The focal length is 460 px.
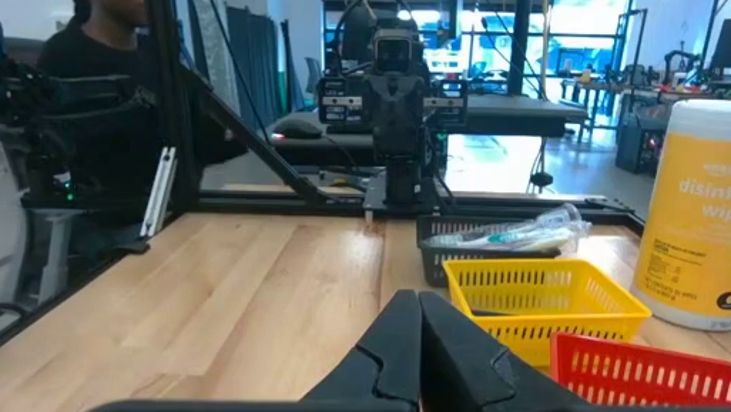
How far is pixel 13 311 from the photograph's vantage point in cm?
45.6

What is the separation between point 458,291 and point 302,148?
0.747 meters

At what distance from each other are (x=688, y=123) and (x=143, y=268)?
610mm

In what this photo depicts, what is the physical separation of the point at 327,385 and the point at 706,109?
477 mm

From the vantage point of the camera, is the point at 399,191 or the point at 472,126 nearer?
the point at 399,191

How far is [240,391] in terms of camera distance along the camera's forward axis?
35.6cm

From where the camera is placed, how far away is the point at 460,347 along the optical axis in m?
0.074

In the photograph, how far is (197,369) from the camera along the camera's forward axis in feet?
1.250

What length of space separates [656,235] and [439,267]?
223 mm

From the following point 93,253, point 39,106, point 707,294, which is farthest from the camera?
point 39,106

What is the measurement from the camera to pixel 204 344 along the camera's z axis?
1.369 ft

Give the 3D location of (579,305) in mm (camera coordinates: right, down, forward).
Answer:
(217, 101, 454)

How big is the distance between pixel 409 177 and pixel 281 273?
0.282 m

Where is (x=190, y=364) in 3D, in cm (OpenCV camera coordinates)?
(-14.8, 13.5, 38.9)

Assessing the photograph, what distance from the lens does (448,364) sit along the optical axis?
0.072 meters

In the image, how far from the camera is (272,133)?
3.677 feet

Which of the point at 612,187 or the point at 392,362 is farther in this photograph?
the point at 612,187

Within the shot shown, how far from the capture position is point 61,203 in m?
0.801

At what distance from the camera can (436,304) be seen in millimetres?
94

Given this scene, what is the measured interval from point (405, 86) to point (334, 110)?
0.326 feet

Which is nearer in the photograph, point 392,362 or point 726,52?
point 392,362

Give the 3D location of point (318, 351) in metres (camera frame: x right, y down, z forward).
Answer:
(-0.041, 0.130, 0.407)

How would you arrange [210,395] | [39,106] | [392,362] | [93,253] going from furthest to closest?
[39,106] → [93,253] → [210,395] → [392,362]
